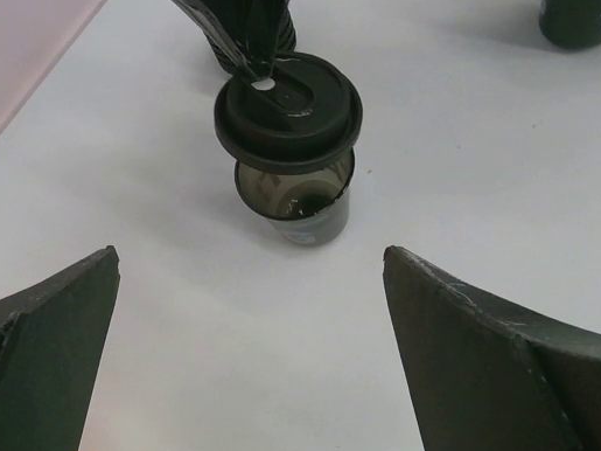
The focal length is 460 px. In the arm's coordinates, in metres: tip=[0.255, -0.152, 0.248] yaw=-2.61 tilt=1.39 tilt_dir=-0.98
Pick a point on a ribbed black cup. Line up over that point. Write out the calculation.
Ribbed black cup: at (581, 16)
Spot straight below the gripper: (343, 371)
Gap right in the picture ≈ 0.228 m
Gap up in the picture ≈ 0.262 m
Picture right, in the arm's axes = (cos(yaw), sin(yaw)) = (cos(-2.61), sin(-2.61)) = (-0.862, -0.507)
Picture up, in the arm's axes = (-sin(yaw), cos(yaw)) = (0.507, -0.862)
Move = gap right × picture right + gap up × picture up = 0.228 × (-0.862, -0.507) + 0.262 × (0.507, -0.862) = (-0.064, -0.341) m
Goal = tip + move = (0.255, -0.152) + (-0.064, -0.341) = (0.191, -0.493) m
Length of the move = √((-0.064)² + (-0.341)²) = 0.347 m
Lined up already (within 0.02 m)? 0.347 ≥ 0.02, so no
